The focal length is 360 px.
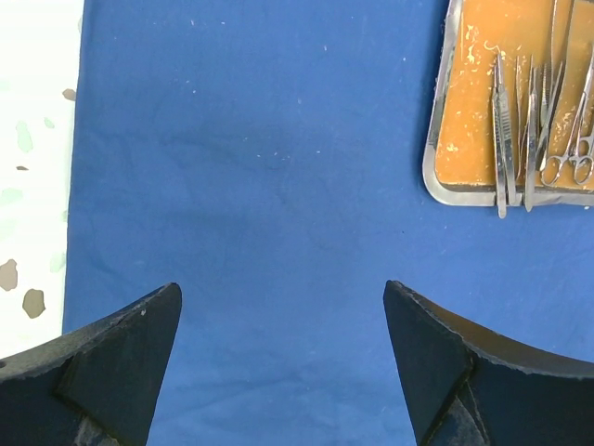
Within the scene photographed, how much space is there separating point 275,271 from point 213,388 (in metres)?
0.105

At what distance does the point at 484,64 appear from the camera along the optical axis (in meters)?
0.282

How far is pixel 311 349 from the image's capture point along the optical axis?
0.301m

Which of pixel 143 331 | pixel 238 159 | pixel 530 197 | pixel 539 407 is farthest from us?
pixel 530 197

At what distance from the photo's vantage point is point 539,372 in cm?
5.6

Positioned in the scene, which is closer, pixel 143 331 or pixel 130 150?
pixel 143 331

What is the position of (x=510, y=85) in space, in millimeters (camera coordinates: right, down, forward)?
(171, -115, 295)

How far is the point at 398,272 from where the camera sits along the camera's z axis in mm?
310

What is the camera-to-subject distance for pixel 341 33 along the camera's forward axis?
0.242m

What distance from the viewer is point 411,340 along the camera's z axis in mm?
114

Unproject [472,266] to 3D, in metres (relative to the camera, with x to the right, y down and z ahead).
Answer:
(0.159, 0.038, 0.338)

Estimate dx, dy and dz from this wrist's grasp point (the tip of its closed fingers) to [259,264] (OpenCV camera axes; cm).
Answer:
(-2.4, 0.4, 11.8)

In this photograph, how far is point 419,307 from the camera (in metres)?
0.110

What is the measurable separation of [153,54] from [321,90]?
10.7 cm

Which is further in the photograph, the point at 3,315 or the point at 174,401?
the point at 174,401

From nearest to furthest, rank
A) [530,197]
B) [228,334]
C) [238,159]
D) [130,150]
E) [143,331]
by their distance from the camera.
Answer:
[143,331] → [130,150] → [238,159] → [228,334] → [530,197]

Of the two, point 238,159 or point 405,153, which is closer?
point 238,159

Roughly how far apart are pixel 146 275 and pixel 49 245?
0.060 meters

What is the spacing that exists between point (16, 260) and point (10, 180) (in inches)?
1.94

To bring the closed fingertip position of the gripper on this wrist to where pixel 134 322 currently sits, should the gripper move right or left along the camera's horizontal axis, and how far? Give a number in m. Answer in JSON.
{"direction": "left", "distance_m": 0.041}

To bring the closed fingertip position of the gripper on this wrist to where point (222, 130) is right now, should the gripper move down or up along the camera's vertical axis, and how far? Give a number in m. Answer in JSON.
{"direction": "up", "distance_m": 0.086}

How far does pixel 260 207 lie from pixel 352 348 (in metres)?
0.152

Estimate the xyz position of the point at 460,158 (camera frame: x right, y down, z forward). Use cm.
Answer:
(13.1, -5.6, 29.9)

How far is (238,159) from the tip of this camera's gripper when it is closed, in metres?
0.121

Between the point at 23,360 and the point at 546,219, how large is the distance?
411mm

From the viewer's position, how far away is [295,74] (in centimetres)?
24.0

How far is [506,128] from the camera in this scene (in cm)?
29.9
